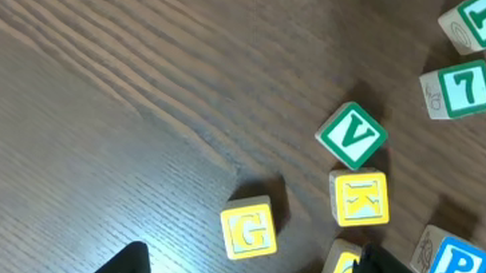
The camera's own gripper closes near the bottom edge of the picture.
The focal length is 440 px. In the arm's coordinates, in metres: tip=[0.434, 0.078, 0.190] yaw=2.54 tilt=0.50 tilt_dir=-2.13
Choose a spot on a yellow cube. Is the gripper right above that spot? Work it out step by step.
Yellow cube: at (358, 186)
Going straight down, the gripper lands at: (253, 177)
Gap right in the picture: about 0.062 m
Gap up in the picture: about -0.002 m
Picture right, in the arm's axes = (cos(yaw), sin(yaw)) = (cos(2.54), sin(2.54)) = (-0.824, 0.566)
Picture up, in the arm's axes = (-sin(yaw), cos(yaw)) = (-0.566, -0.824)
Move = gap right * picture right + gap up * picture up = 0.062 * (-0.824, 0.566) + (-0.002) * (-0.566, -0.824) = (-0.050, 0.037) m
Goal = tip + move = (0.434, 0.078) + (-0.050, 0.037) = (0.384, 0.115) m
Distance to move = sqrt((-0.050)^2 + 0.037^2) = 0.062 m
Lined up (within 0.02 m)? 0.062 >= 0.02, so no
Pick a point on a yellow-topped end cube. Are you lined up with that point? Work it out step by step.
Yellow-topped end cube: at (248, 214)
Going straight down, the gripper lands at: (253, 177)
Gap right in the picture: about -0.002 m
Gap up in the picture: about -0.020 m
Picture right, in the arm's axes = (cos(yaw), sin(yaw)) = (cos(2.54), sin(2.54)) = (-0.824, 0.566)
Picture up, in the arm's axes = (-sin(yaw), cos(yaw)) = (-0.566, -0.824)
Move = gap right * picture right + gap up * picture up = -0.002 * (-0.824, 0.566) + (-0.020) * (-0.566, -0.824) = (0.013, 0.015) m
Goal = tip + move = (0.434, 0.078) + (0.013, 0.015) = (0.447, 0.093) m
Distance to move = sqrt(0.013^2 + 0.015^2) = 0.01985 m
Lined up (within 0.02 m)? 0.01985 < 0.02, so yes
